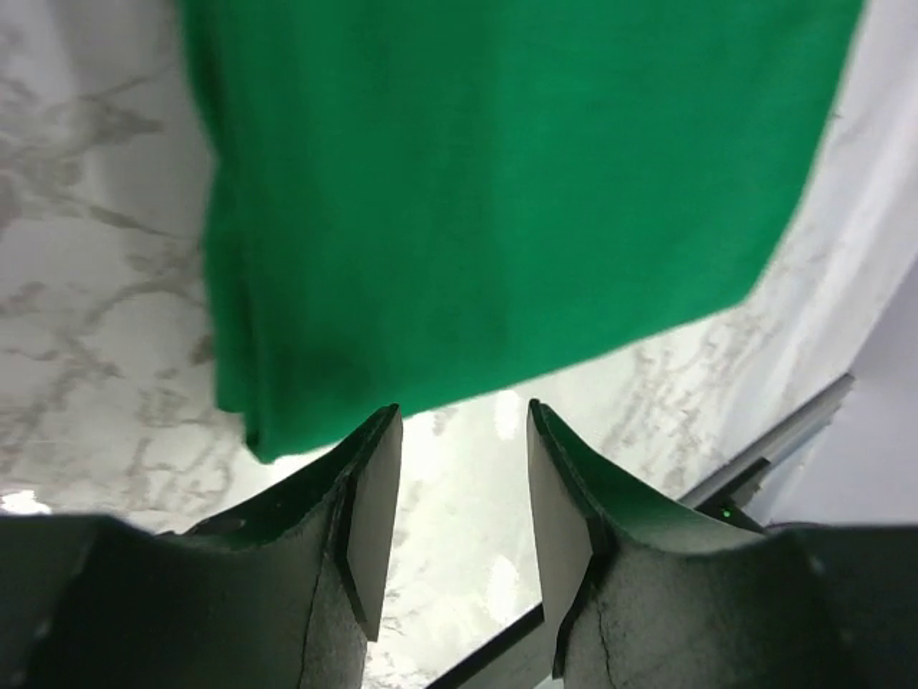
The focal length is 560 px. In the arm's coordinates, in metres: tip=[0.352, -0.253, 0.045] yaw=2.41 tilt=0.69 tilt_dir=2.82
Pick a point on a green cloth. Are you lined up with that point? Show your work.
Green cloth: pixel (474, 194)
Going straight down, the gripper lands at: (411, 371)
Gap right in the image: about 0.024 m
Gap up in the image: about 0.048 m
Image right, in the arm's axes = (cos(yaw), sin(yaw)) = (cos(2.41), sin(2.41)) = (-0.744, 0.668)
Image up, in the arm's axes = (-sin(yaw), cos(yaw)) = (-0.668, -0.744)
Move = gap right * image right + gap up * image up = 0.024 * (-0.744, 0.668) + 0.048 * (-0.668, -0.744) = (-0.050, -0.020) m
Goal = tip + move = (0.352, -0.253) + (-0.050, -0.020) = (0.302, -0.273) m
Length of the move = sqrt((-0.050)^2 + (-0.020)^2) = 0.054 m
Lined up (within 0.02 m)? 0.054 >= 0.02, so no
